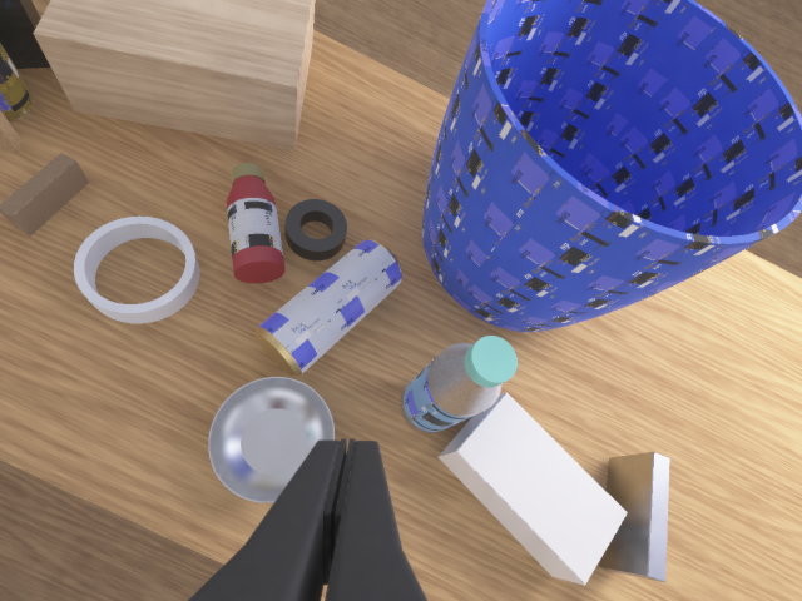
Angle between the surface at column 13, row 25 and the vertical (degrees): 0
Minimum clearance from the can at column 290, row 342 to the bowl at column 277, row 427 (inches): 0.2
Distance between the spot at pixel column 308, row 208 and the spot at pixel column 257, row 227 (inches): 2.6
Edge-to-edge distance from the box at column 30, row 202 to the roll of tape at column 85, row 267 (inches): 2.0
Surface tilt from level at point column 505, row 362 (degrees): 0
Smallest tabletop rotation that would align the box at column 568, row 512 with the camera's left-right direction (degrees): 44
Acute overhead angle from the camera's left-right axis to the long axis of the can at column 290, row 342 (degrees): 48
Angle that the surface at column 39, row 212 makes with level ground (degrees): 90
